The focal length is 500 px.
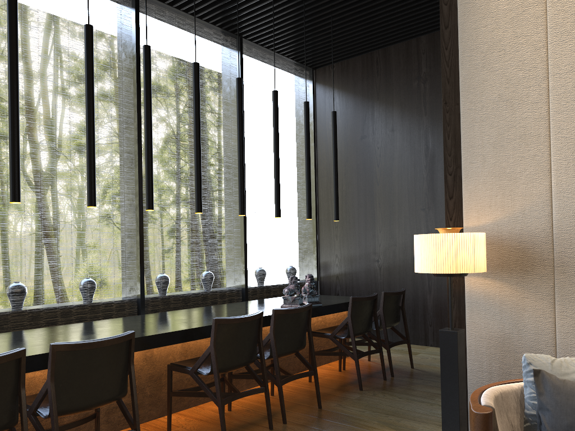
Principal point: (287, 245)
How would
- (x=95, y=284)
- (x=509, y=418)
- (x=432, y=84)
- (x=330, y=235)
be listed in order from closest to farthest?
(x=509, y=418) → (x=95, y=284) → (x=432, y=84) → (x=330, y=235)

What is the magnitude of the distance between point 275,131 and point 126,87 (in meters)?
1.67

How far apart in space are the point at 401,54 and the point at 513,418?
5342mm

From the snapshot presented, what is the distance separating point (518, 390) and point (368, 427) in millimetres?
1357

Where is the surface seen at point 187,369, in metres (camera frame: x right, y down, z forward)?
(-0.67, 0.84, 3.34)

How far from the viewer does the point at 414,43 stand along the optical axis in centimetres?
637

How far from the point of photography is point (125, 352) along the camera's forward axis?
2718mm

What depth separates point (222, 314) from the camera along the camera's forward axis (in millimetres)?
4359

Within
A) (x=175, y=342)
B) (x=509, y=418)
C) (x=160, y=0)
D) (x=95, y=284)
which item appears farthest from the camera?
(x=160, y=0)

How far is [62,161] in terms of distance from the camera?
17.7 m

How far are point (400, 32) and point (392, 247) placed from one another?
8.94 ft

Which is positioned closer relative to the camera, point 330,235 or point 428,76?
point 428,76

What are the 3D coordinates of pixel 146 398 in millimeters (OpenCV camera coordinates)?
(-1046, 1136, 3683)

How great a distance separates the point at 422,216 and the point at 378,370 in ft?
7.18

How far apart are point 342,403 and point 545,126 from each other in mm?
2529

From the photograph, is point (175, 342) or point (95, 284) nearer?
point (175, 342)

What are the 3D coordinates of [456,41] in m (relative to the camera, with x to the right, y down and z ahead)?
(1.01, -1.22, 2.97)

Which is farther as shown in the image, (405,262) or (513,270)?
(405,262)

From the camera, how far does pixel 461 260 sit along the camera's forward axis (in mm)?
2542

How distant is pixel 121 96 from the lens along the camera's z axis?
197 inches

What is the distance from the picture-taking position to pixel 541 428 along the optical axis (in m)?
2.12

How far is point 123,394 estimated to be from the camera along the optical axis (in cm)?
274

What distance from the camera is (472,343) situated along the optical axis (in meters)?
2.92
